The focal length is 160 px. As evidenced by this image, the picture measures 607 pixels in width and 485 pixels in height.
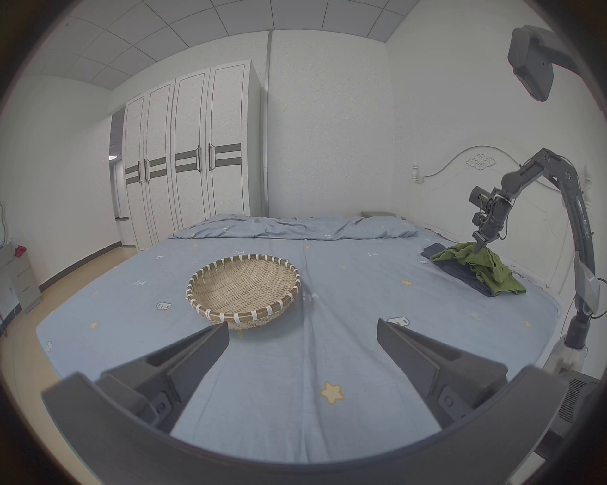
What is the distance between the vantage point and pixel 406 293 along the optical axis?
1.404 ft

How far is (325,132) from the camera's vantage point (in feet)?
5.407

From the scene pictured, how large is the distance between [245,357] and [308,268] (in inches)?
14.80

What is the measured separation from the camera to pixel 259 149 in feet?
5.400

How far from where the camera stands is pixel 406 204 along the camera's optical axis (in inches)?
62.02

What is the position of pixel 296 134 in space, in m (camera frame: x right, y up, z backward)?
(-0.077, 1.220, -1.650)

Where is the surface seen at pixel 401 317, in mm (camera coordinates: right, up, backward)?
(237, -182, -339)

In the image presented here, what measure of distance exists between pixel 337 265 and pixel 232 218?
0.876m

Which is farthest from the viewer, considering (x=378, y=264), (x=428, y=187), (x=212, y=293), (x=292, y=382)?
(x=428, y=187)

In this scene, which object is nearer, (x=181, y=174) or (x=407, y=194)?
(x=181, y=174)

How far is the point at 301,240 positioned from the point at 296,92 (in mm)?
1813

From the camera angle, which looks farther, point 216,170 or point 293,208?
point 293,208

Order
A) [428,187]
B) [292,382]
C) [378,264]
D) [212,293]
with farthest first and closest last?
[428,187]
[378,264]
[212,293]
[292,382]

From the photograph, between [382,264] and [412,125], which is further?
[412,125]

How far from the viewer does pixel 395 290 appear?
44.6cm

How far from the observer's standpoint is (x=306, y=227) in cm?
95.4

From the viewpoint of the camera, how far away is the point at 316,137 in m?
1.667

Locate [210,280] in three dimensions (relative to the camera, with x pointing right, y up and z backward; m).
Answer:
(-0.261, -0.107, -0.419)

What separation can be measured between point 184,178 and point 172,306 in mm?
1407

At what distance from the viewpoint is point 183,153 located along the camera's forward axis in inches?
46.45

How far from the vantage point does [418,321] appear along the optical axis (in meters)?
0.318

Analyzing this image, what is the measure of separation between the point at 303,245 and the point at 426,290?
55.5 cm

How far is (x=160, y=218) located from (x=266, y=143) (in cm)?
141.1
